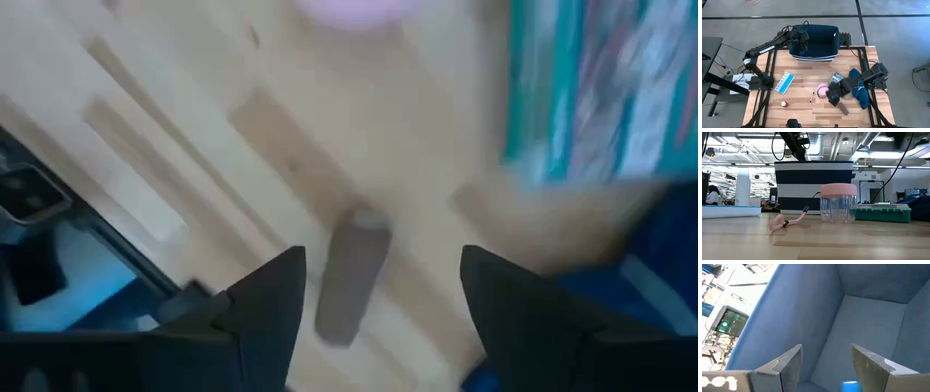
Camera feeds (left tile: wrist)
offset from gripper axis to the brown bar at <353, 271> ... Left 0.8 cm, down 9.0 cm
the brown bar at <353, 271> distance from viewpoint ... 26.8 cm
